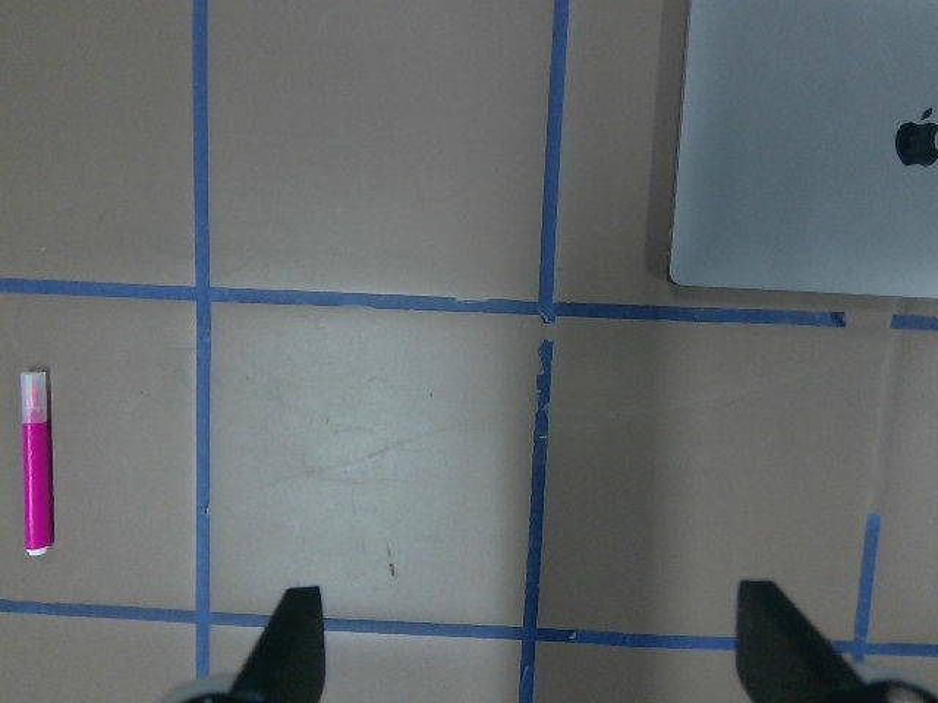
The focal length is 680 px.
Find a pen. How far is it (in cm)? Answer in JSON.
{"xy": [37, 462], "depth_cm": 48.2}
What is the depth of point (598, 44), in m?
0.450
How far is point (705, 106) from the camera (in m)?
0.447
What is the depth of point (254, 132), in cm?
46.1
